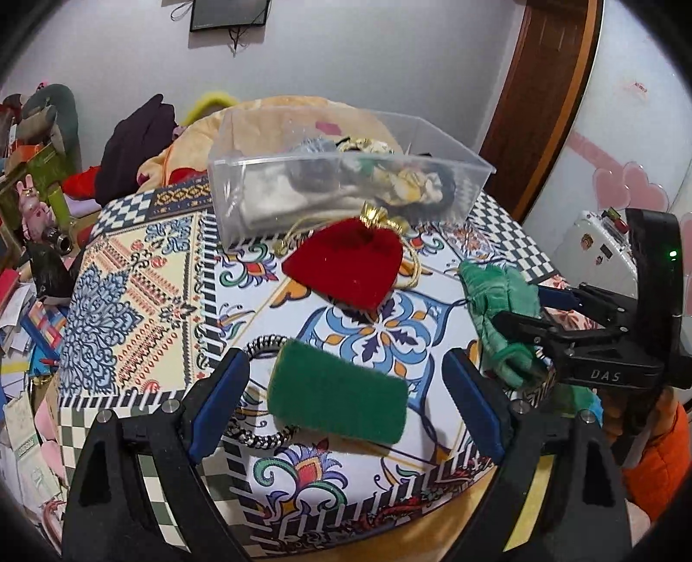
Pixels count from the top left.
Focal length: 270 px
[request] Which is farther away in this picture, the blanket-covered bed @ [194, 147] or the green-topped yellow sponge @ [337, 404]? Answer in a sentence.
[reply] In this photo, of the blanket-covered bed @ [194, 147] and the green-topped yellow sponge @ [337, 404], the more distant one is the blanket-covered bed.
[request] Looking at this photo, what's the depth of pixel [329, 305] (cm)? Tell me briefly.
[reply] In camera coordinates, pixel [329, 305] has a depth of 17.7cm.
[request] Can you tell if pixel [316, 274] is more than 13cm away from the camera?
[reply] Yep.
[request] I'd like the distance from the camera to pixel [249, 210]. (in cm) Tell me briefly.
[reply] The distance between the lens and pixel [249, 210] is 18.3cm.
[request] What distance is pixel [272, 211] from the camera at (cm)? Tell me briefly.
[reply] The depth of pixel [272, 211] is 19.2cm.
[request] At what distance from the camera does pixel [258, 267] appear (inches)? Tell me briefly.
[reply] Pixel [258, 267] lies at roughly 7.5in from the camera.
